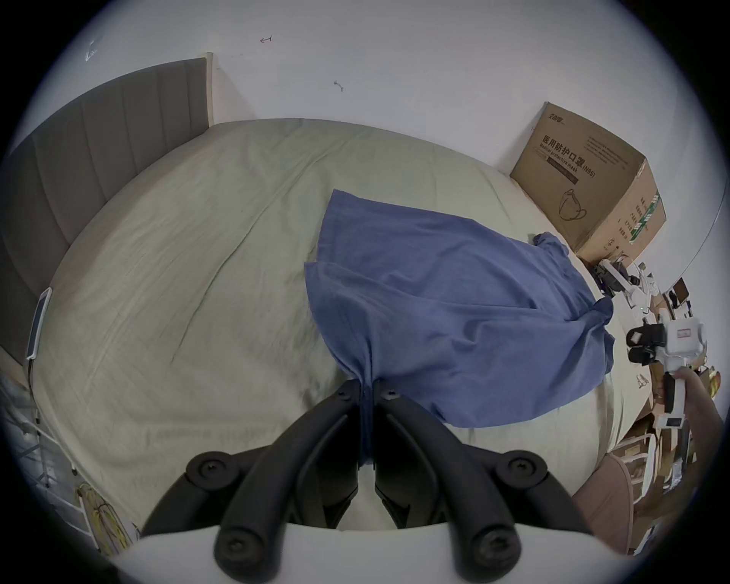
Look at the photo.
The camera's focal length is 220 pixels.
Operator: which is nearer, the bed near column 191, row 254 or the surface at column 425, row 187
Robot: The bed near column 191, row 254 is nearer.
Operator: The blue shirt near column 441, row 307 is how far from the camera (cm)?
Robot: 23.1 centimeters, roughly.
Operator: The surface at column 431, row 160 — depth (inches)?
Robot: Around 23.2 inches.
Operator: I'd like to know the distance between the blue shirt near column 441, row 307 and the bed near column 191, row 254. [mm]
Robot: Roughly 319 millimeters in a straight line.
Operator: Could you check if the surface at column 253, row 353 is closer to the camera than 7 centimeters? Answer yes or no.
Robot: No
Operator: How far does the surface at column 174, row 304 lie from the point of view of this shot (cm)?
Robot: The camera is 17.8 centimeters from the surface at column 174, row 304.
